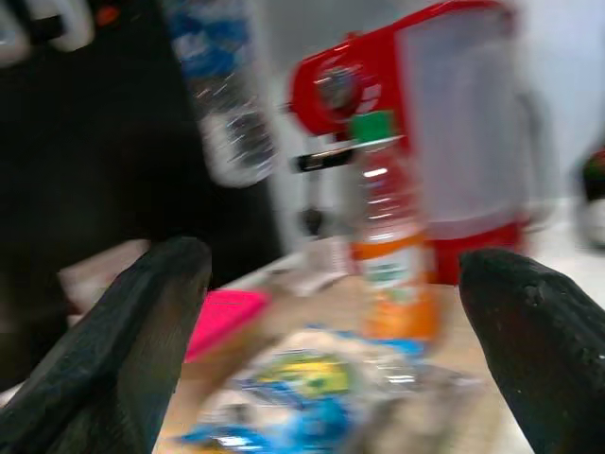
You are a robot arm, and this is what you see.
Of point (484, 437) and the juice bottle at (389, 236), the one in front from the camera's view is point (484, 437).
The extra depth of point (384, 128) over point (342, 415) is 9.0 centimeters.
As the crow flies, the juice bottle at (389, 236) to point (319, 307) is 16.1 centimeters.
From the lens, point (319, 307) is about 39.6 centimeters away.
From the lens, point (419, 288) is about 27.1 centimeters away.
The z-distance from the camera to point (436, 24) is 35.0 centimeters.
